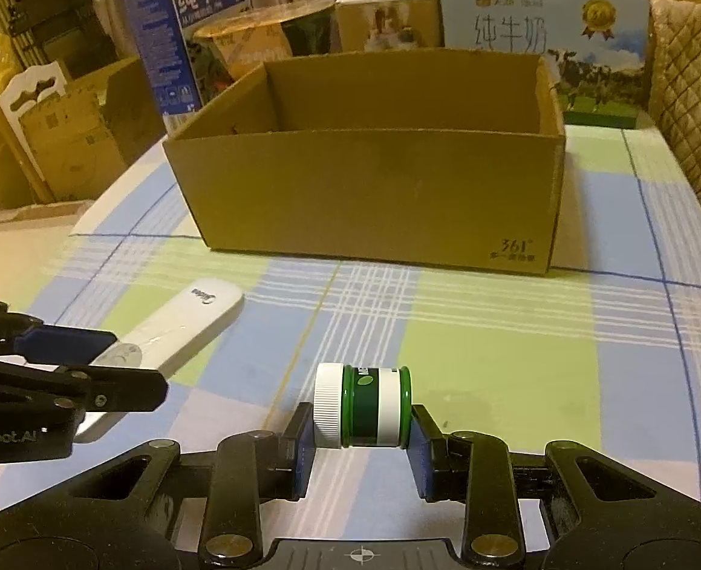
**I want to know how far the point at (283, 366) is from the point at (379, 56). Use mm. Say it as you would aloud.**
Three hundred forty-eight millimetres.

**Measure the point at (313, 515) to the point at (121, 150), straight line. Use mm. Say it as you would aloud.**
One thousand two hundred thirty-three millimetres.

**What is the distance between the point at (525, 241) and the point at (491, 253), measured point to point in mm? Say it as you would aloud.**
Thirty millimetres.

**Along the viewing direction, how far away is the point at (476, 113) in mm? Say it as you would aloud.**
Four hundred seventy-one millimetres.

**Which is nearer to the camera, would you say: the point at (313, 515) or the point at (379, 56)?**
The point at (313, 515).

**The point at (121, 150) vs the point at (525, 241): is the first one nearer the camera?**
No.

